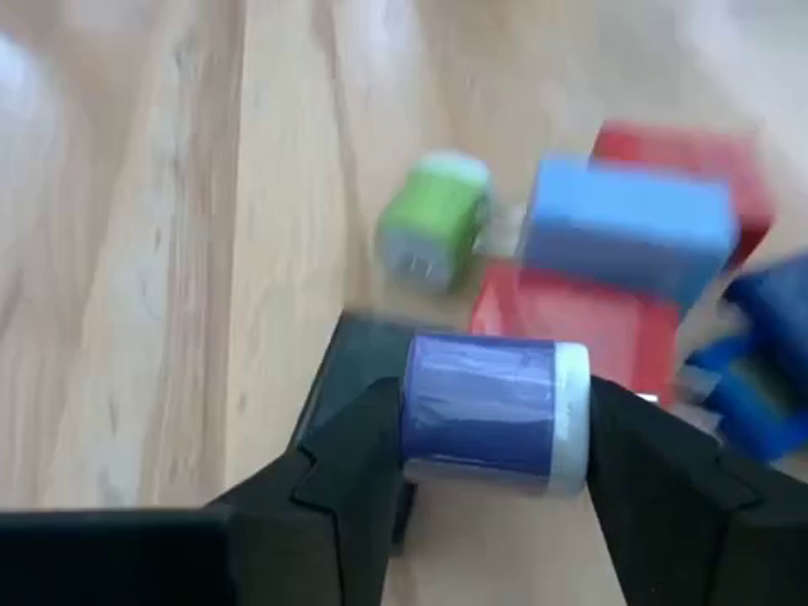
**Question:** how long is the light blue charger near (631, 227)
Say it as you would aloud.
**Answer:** two inches

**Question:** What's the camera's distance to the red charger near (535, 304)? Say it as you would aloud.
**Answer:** six inches

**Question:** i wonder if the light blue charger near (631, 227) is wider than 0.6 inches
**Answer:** yes

